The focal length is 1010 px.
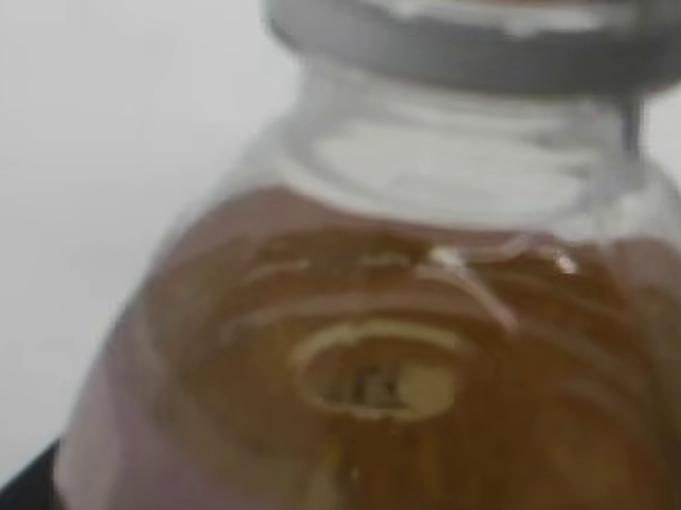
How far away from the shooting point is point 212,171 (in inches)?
17.84

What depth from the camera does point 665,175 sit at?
18.22 inches

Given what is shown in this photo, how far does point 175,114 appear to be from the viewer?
1.650ft

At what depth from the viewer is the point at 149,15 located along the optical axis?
2.033ft

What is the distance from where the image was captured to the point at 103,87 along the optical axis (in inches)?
20.67

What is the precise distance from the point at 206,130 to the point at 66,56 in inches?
4.71

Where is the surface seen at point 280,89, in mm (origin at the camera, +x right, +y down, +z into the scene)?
(-32, -88, 533)

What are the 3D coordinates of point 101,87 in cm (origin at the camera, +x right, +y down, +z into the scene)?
(-12.3, -8.7, 52.5)

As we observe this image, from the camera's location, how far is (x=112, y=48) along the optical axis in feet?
1.88

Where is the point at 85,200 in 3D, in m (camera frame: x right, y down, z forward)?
(-0.106, -0.023, 0.428)

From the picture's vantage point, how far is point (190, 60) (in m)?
0.56

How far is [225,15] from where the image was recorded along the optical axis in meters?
0.63

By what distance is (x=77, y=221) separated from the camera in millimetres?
414
